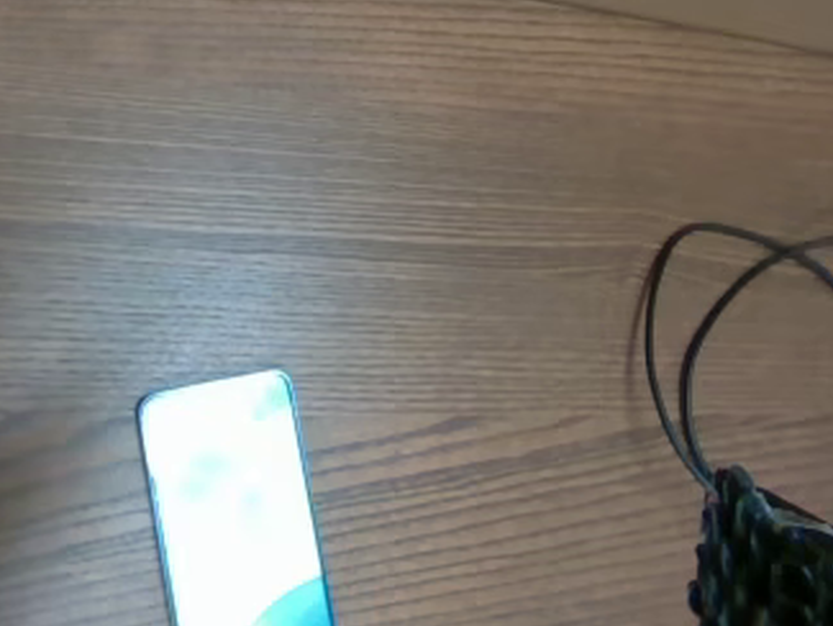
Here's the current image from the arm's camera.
Relative to my fingers, the phone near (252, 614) is on my left.
The along-axis distance from the fingertips to the phone works out to twenty centimetres.
Aligning the fingers with the phone, as seen in the wrist camera, takes a vertical move of twenty-six centimetres down.
